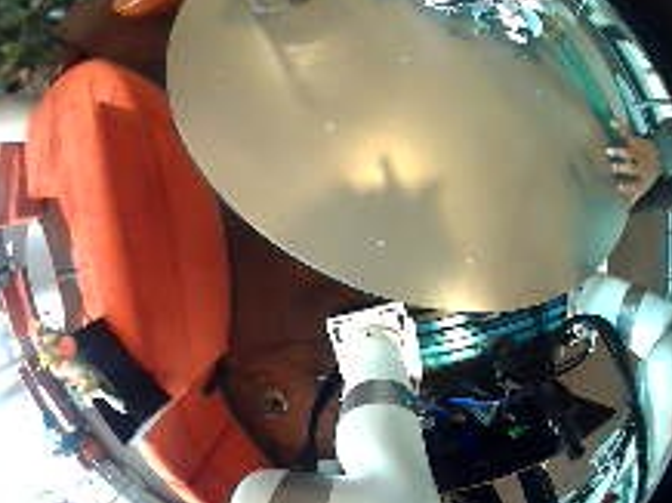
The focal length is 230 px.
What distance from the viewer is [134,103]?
0.587 m

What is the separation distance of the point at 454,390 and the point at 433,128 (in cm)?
42.7

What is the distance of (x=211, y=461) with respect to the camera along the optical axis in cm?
84.9

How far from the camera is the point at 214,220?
2.978 feet

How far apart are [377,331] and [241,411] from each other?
4.463 ft

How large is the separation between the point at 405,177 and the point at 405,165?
1.4 cm

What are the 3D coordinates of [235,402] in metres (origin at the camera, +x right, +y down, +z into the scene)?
(-0.599, 0.938, 1.152)

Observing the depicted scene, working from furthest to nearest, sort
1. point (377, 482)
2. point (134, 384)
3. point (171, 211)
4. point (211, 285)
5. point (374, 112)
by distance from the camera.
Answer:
point (211, 285) → point (171, 211) → point (134, 384) → point (374, 112) → point (377, 482)

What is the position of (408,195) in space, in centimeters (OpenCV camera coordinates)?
(8.5, -6.5, 26.6)

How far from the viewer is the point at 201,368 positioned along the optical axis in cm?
80.8

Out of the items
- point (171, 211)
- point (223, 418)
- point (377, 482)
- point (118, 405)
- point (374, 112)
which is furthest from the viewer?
point (223, 418)

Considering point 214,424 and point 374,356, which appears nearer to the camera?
point 374,356

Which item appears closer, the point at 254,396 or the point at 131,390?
the point at 131,390

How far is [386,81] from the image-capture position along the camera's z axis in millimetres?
248

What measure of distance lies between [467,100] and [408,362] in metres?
0.386

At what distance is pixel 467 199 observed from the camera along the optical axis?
259 millimetres

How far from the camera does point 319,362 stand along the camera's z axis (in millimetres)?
1049

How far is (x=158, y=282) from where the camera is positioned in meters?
0.594

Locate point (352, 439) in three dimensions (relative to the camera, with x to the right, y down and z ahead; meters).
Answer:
(0.022, 0.168, 0.169)

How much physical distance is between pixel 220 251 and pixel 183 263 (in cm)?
23.2

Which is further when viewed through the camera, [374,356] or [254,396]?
[254,396]

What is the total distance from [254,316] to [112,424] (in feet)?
2.556

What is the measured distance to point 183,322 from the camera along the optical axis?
0.692 metres
